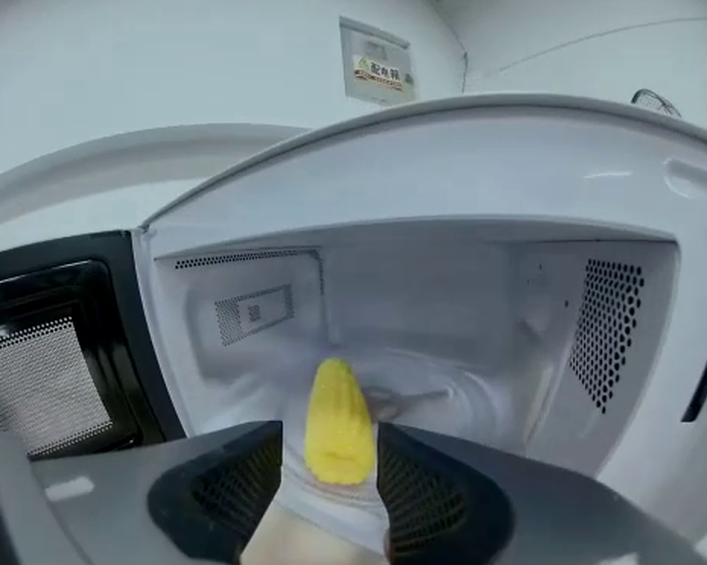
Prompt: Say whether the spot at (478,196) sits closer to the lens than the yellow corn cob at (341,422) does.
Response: Yep

